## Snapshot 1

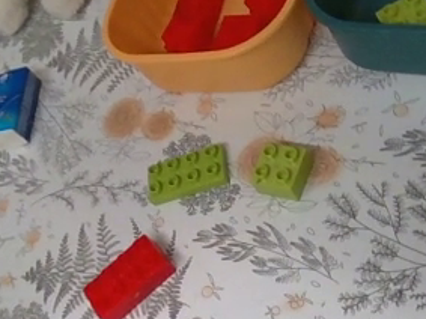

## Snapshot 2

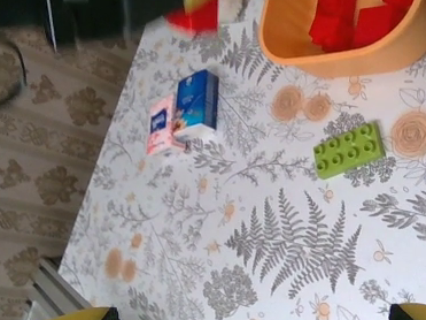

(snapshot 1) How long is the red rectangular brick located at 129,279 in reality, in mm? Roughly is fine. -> 67 mm.
